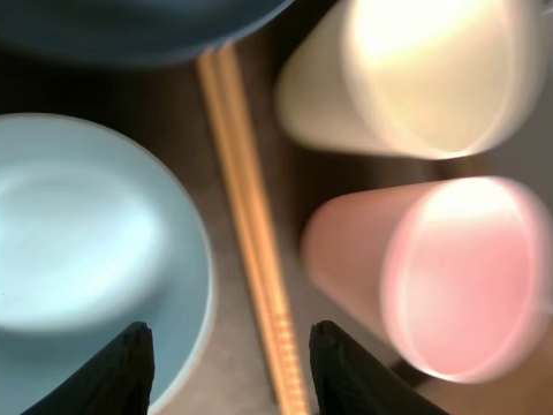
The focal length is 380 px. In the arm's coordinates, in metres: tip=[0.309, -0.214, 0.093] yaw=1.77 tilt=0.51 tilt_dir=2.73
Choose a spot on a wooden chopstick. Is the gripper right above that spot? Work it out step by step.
Wooden chopstick: pixel (219, 70)
Spot straight below the gripper: (173, 273)
Offset right in the picture: about 0.024 m
Offset up in the picture: about 0.097 m
Picture right, in the arm's axes = (cos(yaw), sin(yaw)) = (cos(1.77), sin(1.77)) = (-0.198, 0.980)
Picture up, in the arm's axes = (-sin(yaw), cos(yaw)) = (-0.980, -0.198)
Move = offset right * picture right + offset up * picture up = 0.024 * (-0.198, 0.980) + 0.097 * (-0.980, -0.198) = (-0.100, 0.004) m
New position = tip + move = (0.309, -0.214) + (-0.100, 0.004) = (0.209, -0.210) m
Distance to move = sqrt((-0.100)^2 + 0.004^2) = 0.100 m
Lined up (within 0.02 m)? 0.100 >= 0.02, so no
